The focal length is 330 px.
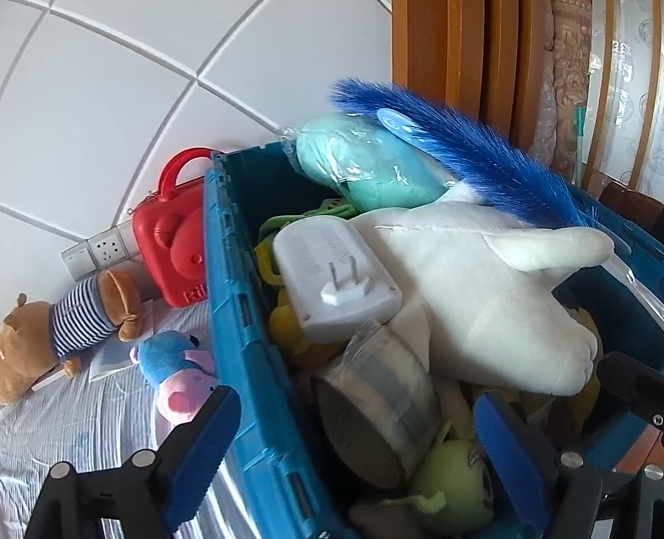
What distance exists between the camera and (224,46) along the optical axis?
0.538 meters

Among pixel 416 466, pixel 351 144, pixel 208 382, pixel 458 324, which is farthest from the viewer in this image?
pixel 208 382

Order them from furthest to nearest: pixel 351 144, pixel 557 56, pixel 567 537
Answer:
pixel 557 56 → pixel 351 144 → pixel 567 537

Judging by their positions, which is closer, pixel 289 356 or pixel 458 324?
pixel 458 324

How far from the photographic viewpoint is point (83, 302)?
50.7 centimetres

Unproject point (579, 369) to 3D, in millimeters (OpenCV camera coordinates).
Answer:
(151, 58, 152)

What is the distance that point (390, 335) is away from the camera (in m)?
0.178

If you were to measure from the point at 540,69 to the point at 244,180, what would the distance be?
2.963ft

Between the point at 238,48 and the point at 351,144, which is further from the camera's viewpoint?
the point at 238,48

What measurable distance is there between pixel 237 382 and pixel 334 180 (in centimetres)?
26.3

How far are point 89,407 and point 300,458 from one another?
1.947ft

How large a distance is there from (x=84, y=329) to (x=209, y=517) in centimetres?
43.4

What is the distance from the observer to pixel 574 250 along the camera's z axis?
0.148 m

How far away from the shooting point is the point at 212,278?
0.239 metres

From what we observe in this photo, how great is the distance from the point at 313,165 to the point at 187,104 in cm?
40.6

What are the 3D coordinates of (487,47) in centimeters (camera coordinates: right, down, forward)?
(37.9, -58.7, 63.1)

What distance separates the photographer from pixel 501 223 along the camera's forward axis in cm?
21.5

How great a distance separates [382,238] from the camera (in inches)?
9.79

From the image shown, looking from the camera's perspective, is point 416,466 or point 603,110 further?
point 603,110

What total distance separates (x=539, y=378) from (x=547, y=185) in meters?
0.141

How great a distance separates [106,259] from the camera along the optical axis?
0.639 metres

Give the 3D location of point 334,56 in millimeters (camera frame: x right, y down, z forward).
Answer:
(-2, -495, 641)

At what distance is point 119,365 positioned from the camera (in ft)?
1.741
